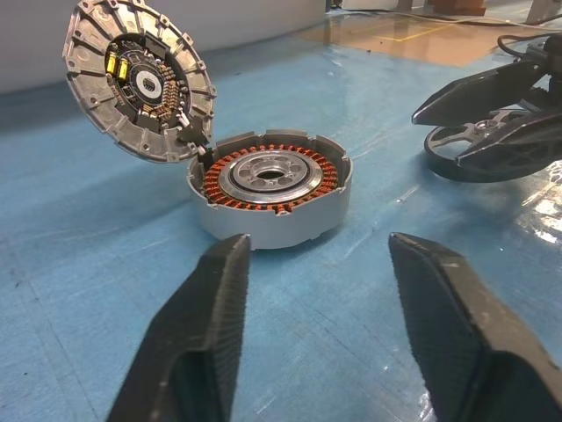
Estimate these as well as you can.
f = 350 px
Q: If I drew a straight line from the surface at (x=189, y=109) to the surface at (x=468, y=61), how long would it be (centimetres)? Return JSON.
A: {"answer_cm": 48.8}
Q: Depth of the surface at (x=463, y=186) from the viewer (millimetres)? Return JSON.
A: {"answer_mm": 235}
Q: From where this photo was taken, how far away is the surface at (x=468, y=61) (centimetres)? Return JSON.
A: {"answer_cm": 51.8}
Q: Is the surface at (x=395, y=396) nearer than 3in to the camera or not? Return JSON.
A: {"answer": false}
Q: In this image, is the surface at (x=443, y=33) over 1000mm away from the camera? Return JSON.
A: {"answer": false}
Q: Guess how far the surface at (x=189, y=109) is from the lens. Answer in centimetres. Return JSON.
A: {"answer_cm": 21.2}
